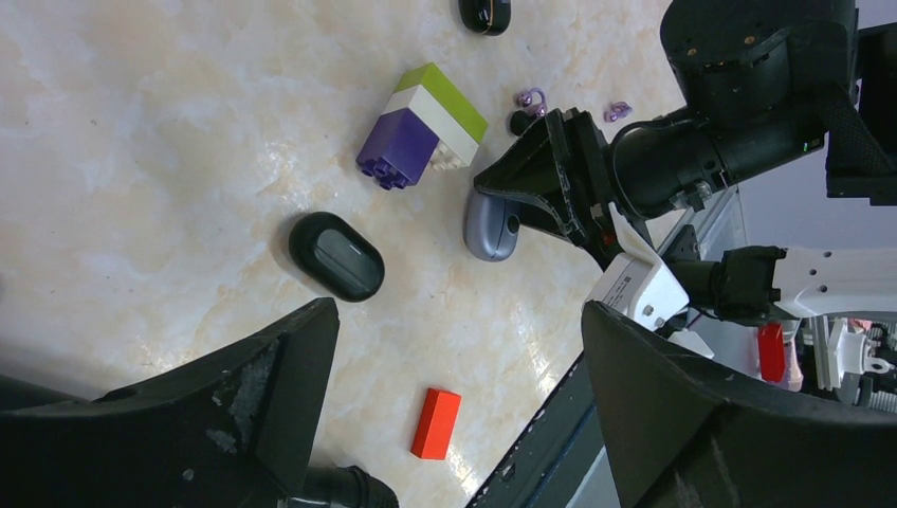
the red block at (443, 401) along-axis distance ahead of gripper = 0.057 m.
